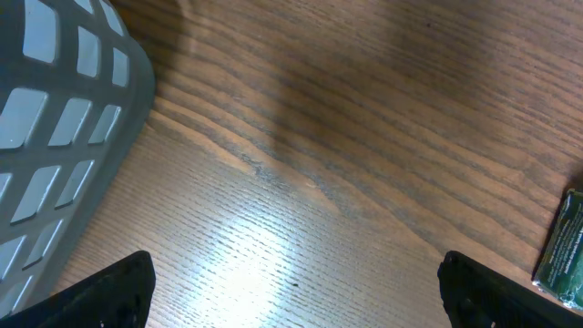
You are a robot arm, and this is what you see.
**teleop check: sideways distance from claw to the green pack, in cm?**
right 15.4 centimetres

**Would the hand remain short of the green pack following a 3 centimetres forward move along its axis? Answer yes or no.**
yes

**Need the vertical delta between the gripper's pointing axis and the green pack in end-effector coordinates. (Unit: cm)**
down 6.4 centimetres

